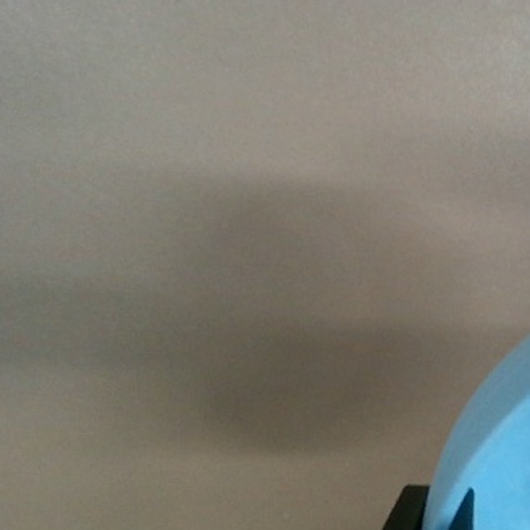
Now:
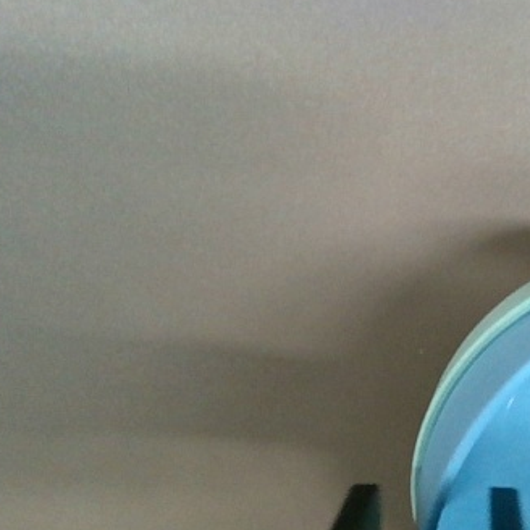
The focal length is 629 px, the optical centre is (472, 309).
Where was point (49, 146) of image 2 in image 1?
[388, 313]
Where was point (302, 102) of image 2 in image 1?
out of view
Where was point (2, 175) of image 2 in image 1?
[359, 331]
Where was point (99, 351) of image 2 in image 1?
[397, 427]
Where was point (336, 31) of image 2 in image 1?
out of view
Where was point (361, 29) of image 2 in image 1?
out of view
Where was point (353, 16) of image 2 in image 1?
out of view
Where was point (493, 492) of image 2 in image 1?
on the gripper
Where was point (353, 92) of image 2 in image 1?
out of view
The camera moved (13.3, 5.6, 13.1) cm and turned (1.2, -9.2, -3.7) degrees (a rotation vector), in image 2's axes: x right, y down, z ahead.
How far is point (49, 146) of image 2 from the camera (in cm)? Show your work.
Same point in image 1: (388, 313)
Lens distortion: too large to triangulate
Depth by eye ≈ 18.3 cm
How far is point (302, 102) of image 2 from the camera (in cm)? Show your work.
Same point in image 1: out of view, so can't triangulate
Depth by eye ≈ 18.4 cm
